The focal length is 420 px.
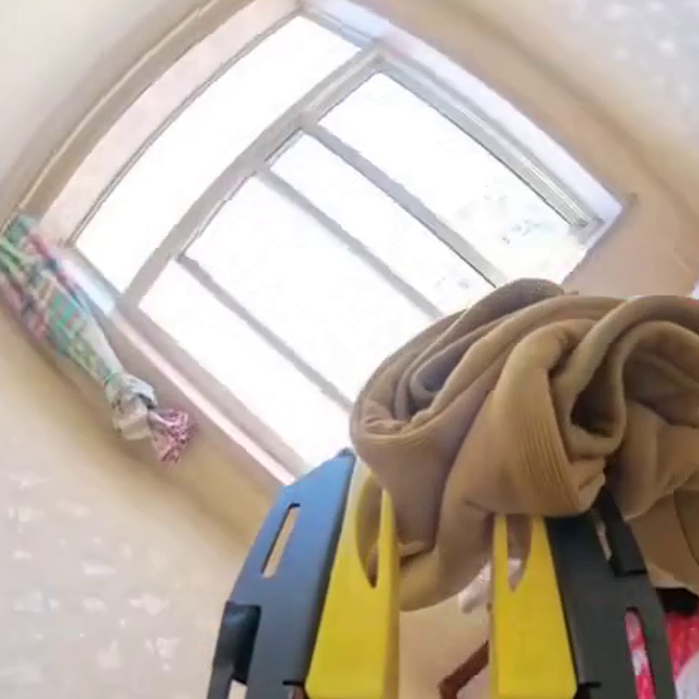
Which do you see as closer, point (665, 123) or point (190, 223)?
point (665, 123)

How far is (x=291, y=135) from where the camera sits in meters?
1.830

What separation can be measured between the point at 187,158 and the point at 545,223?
1664mm

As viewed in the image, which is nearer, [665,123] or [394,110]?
[665,123]

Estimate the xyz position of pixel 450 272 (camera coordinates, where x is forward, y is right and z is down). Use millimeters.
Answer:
(1663, 395, -321)

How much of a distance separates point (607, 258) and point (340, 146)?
1.203m

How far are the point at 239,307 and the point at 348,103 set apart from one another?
106.6cm

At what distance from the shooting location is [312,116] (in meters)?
1.825

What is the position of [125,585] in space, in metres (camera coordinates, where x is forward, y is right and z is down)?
(0.913, -0.624, 0.566)

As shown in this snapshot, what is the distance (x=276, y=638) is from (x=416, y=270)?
1.681 meters

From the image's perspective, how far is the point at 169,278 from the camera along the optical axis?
5.928 ft

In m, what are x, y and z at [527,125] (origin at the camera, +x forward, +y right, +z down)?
(1.555, 0.681, -0.979)

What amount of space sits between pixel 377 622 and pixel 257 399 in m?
1.666

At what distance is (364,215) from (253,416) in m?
0.923

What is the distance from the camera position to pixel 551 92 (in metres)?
1.512

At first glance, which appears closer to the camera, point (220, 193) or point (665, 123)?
point (665, 123)

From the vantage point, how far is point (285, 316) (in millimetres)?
1715

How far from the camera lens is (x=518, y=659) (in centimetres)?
4.9

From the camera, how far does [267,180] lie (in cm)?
179.7

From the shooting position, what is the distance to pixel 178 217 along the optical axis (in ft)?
6.103

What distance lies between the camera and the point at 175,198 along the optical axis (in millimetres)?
1881
